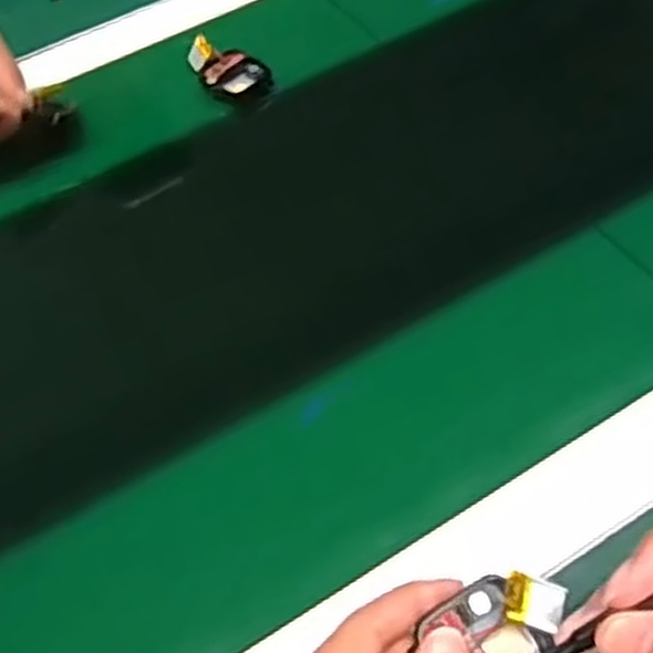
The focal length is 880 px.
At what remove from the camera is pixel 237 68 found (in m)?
0.577

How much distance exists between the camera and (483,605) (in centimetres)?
33.0

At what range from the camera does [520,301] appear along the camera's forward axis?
0.476 m

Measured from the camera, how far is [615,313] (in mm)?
464

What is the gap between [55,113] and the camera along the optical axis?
21.26 inches

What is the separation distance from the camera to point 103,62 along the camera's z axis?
0.580 meters

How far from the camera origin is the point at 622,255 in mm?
473
